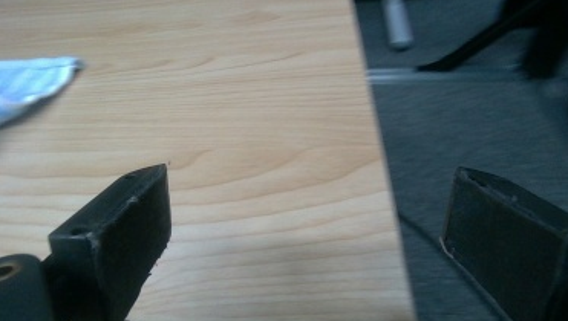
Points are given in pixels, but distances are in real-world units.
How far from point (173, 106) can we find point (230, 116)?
0.04 m

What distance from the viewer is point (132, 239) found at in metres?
0.07

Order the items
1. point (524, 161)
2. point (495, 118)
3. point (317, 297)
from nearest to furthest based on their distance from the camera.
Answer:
1. point (317, 297)
2. point (524, 161)
3. point (495, 118)

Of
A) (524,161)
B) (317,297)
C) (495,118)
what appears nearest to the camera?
(317,297)

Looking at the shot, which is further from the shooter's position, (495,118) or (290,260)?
(495,118)

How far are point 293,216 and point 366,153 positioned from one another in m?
0.05

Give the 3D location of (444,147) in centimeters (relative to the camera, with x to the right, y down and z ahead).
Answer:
(50.9, -4.1, 107.1)

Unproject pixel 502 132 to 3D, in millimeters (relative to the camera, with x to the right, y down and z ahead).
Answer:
(707, -91, 1093)

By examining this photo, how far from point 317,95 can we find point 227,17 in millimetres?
143

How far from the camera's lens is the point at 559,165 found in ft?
3.23

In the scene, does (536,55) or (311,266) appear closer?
(311,266)

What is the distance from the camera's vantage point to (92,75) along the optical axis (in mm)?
246

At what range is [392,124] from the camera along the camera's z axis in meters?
1.17

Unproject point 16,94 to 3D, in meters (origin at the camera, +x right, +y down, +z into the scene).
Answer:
(-0.196, -0.049, 0.236)

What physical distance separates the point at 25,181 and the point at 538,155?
1.24 m

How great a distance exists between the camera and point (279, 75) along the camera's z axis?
8.96 inches

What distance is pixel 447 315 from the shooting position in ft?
2.40

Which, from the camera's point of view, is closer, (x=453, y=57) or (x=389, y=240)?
(x=389, y=240)

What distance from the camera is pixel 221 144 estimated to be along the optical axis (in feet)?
0.61

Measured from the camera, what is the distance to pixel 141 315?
0.401 feet

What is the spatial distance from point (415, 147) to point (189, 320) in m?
1.07

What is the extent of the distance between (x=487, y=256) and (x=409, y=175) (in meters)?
0.99

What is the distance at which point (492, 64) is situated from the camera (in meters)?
1.35
